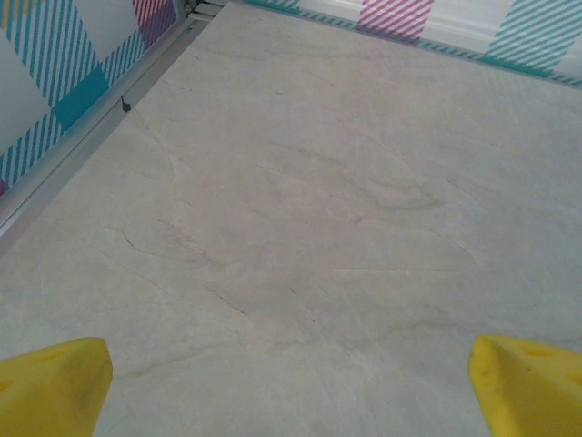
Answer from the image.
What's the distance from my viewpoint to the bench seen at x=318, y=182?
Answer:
33.2 cm
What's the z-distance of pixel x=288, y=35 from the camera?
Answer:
45.7 cm
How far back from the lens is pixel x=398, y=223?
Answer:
31.3 cm
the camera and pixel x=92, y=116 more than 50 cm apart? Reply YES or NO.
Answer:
NO
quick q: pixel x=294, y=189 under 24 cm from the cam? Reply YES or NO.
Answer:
NO
